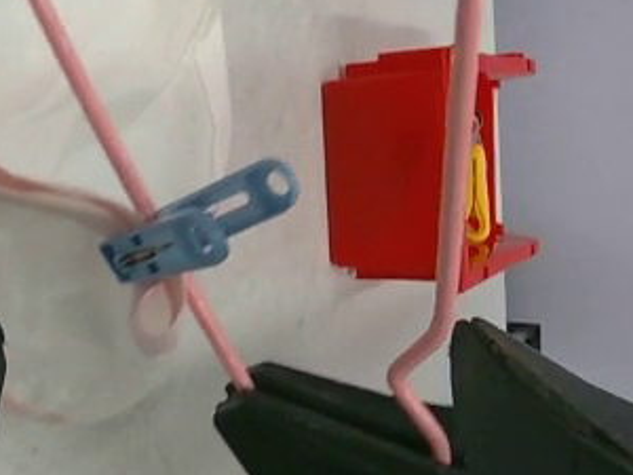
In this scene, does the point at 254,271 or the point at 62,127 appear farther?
the point at 254,271

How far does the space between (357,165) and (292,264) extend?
0.06 m

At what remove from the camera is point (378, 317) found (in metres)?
0.52

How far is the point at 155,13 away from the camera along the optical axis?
1.068ft

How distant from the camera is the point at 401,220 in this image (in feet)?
1.42

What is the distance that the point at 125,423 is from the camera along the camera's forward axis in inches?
12.55

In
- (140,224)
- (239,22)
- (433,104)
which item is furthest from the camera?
(433,104)

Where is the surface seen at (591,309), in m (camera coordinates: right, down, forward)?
(0.247, 0.065, 0.767)

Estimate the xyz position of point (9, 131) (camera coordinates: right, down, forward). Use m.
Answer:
(-0.101, -0.035, 0.266)

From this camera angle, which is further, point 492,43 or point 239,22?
point 492,43

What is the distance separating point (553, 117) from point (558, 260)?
5.12 inches

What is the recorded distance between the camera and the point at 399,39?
0.53m

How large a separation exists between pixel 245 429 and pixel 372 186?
0.822 feet

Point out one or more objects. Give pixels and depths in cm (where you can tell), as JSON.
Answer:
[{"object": "blue clip", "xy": [199, 224], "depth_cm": 17.4}, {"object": "thin pink hanger", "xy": [55, 39]}]

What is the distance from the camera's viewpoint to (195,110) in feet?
1.13

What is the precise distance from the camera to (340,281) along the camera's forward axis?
1.540 ft

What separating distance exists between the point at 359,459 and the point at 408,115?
25.4 cm

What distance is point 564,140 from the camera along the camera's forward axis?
74.9 cm
